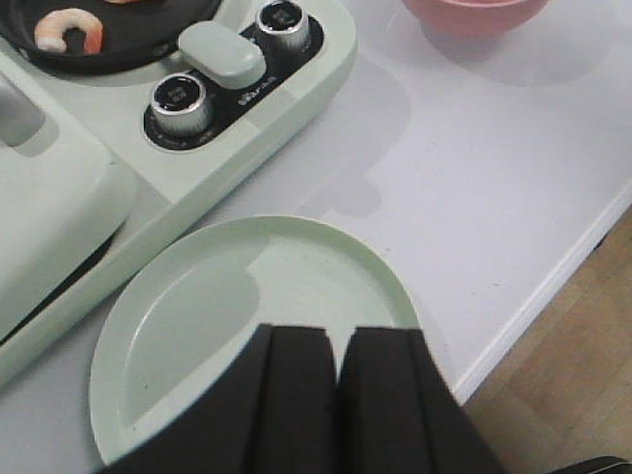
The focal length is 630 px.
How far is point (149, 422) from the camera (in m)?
0.348
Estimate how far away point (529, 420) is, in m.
1.146
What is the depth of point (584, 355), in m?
1.204
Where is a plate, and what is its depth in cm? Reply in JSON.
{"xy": [241, 273], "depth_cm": 39.0}
